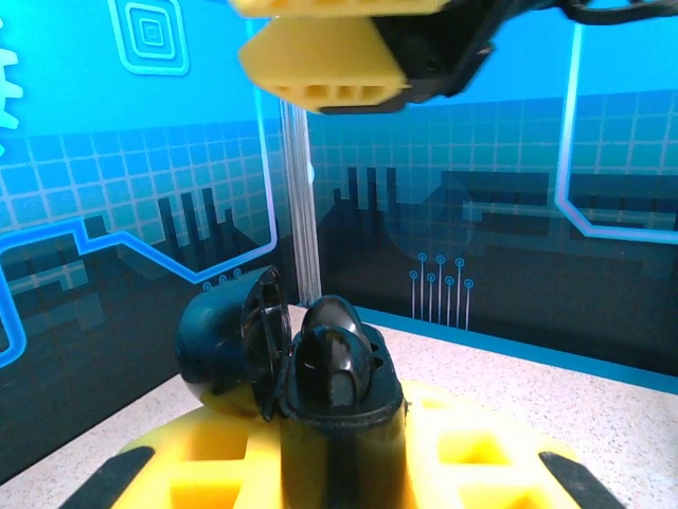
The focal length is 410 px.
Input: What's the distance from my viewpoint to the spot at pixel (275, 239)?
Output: 0.874 metres.
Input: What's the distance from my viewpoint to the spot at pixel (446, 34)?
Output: 0.155 metres.
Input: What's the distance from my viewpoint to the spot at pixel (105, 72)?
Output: 0.555 metres.
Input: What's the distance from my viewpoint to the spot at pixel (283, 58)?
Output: 0.154 metres.
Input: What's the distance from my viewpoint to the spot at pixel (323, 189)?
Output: 0.879 metres.
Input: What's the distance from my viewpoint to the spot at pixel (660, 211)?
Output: 0.570 metres.
